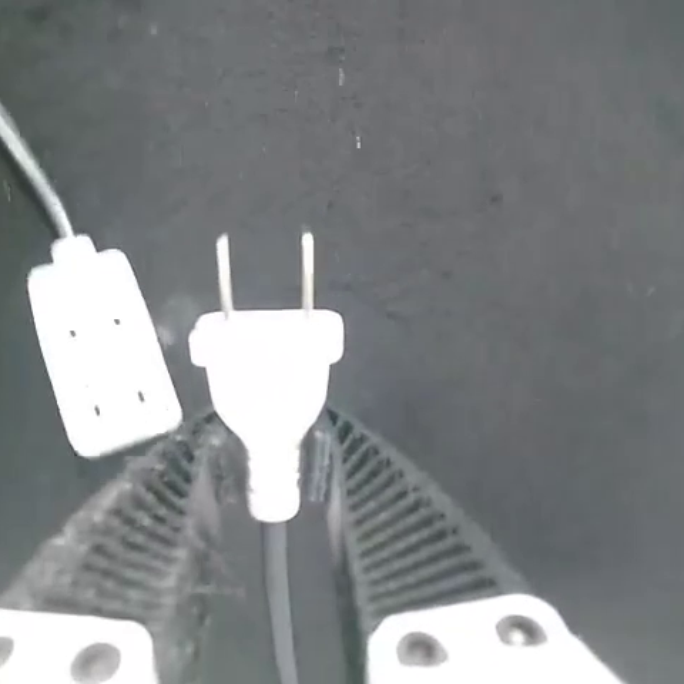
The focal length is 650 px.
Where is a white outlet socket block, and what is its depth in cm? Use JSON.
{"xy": [100, 349], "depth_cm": 17.6}
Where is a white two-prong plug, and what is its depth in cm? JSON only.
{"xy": [267, 356], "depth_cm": 11.7}
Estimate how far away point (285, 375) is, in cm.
11.8
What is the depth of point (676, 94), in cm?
25.3
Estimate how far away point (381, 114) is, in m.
0.221
